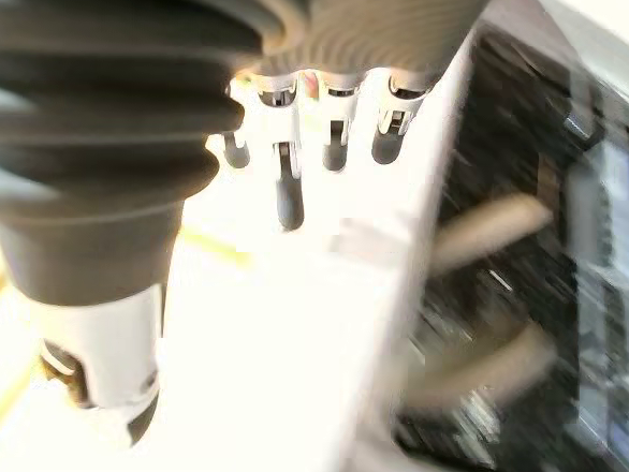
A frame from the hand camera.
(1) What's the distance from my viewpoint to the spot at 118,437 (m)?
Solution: About 0.079 m.
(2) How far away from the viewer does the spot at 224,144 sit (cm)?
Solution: The spot at 224,144 sits about 21.2 cm away.
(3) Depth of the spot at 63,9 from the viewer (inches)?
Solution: That's 1.4 in.
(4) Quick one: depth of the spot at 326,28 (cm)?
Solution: The spot at 326,28 sits about 6.7 cm away.
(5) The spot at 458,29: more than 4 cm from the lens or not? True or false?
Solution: True.
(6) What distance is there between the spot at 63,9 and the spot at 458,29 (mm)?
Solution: 73 mm
